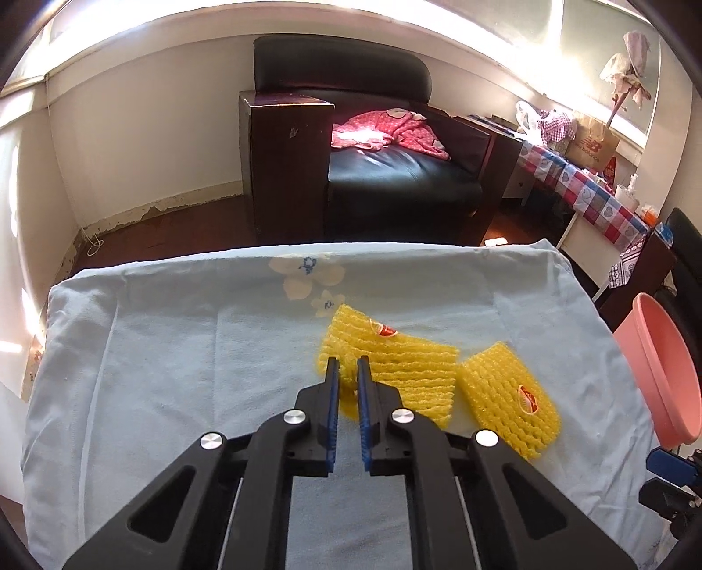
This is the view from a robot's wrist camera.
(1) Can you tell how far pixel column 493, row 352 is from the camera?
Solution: 15.2 centimetres.
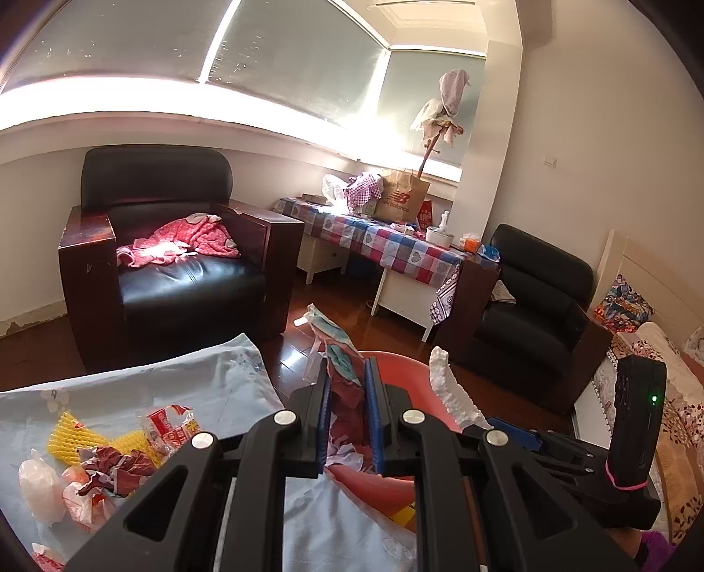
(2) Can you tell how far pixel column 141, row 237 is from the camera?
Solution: 86.8 centimetres.
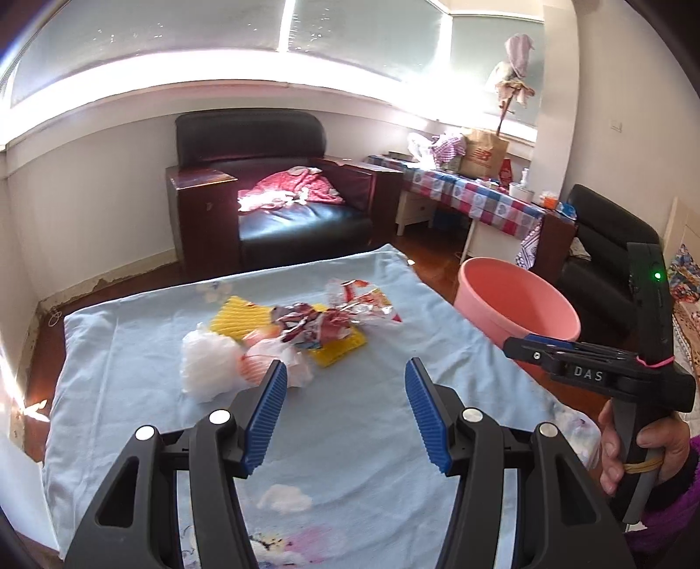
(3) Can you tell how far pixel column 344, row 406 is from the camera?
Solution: 23.1 centimetres.
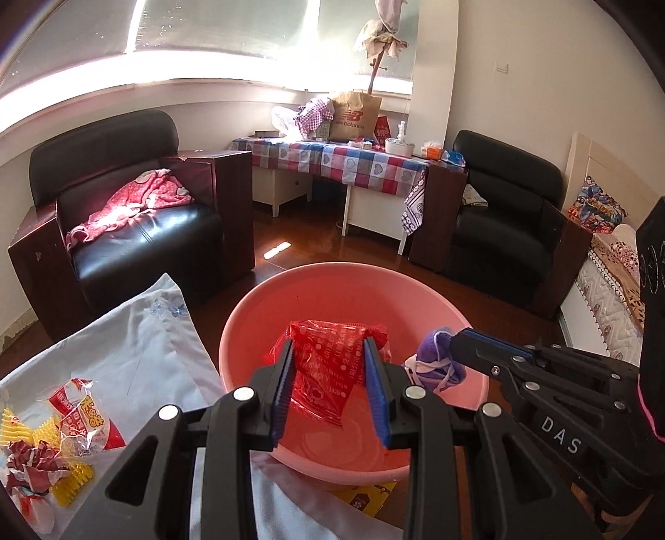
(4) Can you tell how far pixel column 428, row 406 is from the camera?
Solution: 7.0 centimetres.
